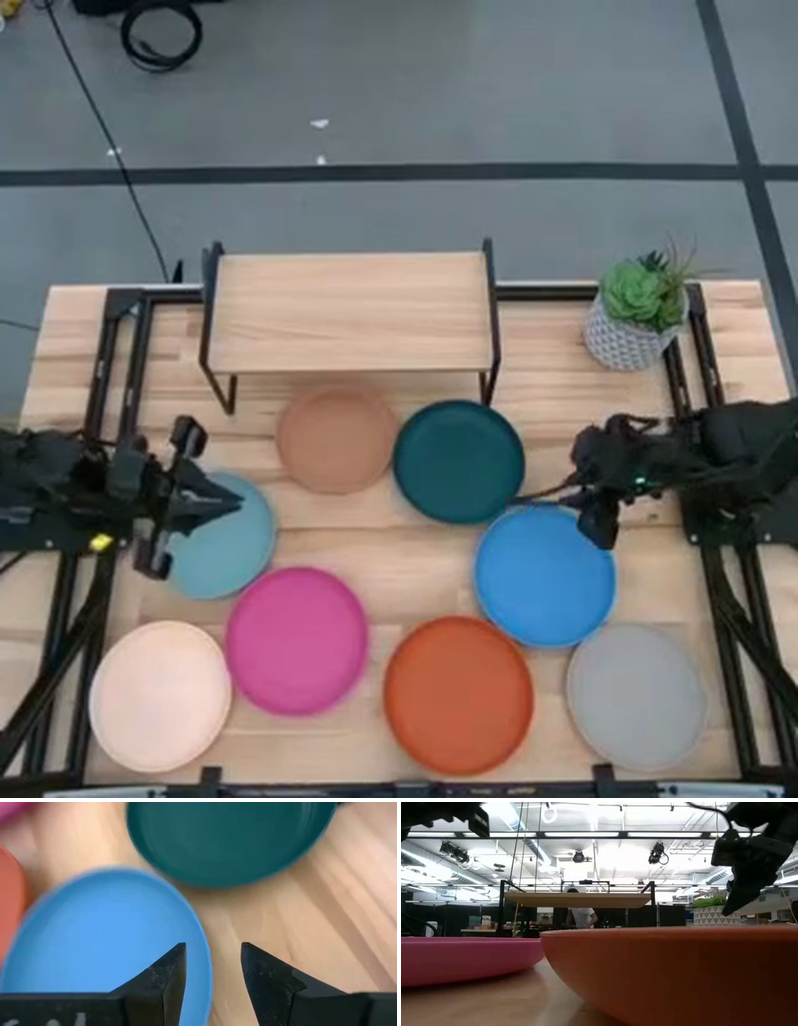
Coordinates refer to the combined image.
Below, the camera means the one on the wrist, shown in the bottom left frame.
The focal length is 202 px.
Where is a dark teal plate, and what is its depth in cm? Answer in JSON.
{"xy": [229, 840], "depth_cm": 20.5}
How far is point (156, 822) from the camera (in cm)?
22.4
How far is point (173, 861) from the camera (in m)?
0.208
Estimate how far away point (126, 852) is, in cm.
23.2
